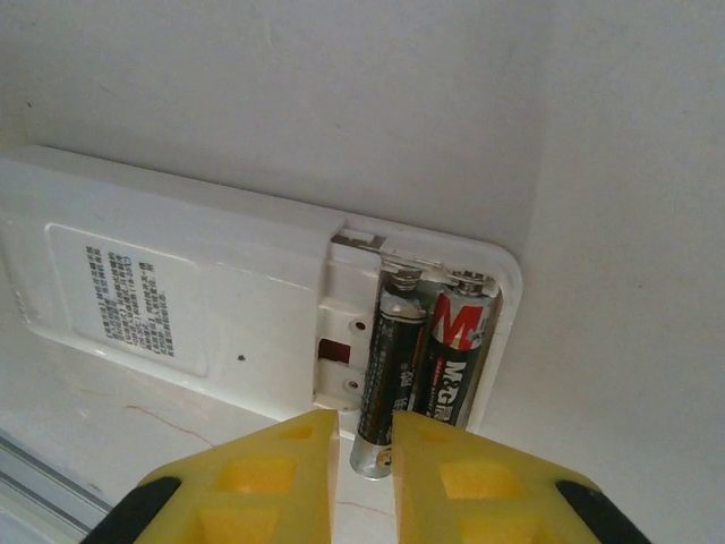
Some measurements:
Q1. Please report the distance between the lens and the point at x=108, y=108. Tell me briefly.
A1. Depth: 10.4 cm.

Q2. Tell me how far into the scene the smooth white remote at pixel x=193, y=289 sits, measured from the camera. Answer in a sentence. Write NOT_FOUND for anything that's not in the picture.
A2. It's 9.5 cm away.

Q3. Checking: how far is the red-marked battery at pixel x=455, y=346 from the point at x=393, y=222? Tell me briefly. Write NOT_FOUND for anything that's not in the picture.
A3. Somewhere around 2.8 cm.

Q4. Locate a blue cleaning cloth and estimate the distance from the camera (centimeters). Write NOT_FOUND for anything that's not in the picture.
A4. NOT_FOUND

